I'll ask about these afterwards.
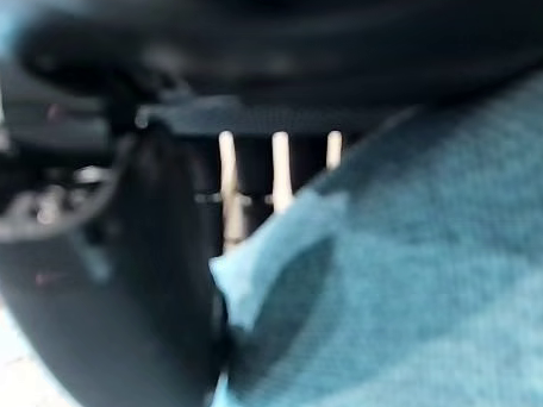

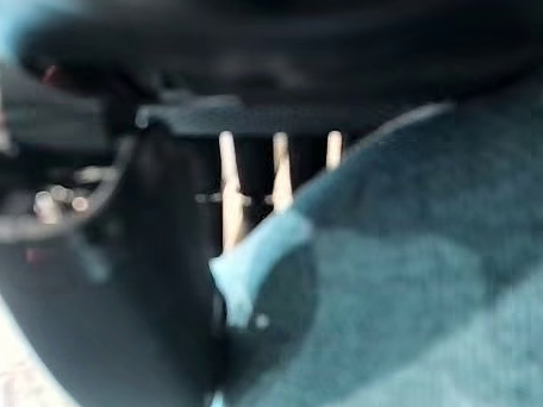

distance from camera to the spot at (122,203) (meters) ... 0.063
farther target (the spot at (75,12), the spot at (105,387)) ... spot at (105,387)
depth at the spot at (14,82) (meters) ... 0.062
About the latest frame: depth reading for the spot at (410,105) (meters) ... 0.071
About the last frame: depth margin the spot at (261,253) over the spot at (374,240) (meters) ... 0.020
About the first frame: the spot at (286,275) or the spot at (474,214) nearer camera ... spot at (474,214)
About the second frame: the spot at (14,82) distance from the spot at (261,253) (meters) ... 0.059
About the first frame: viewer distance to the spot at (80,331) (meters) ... 0.071
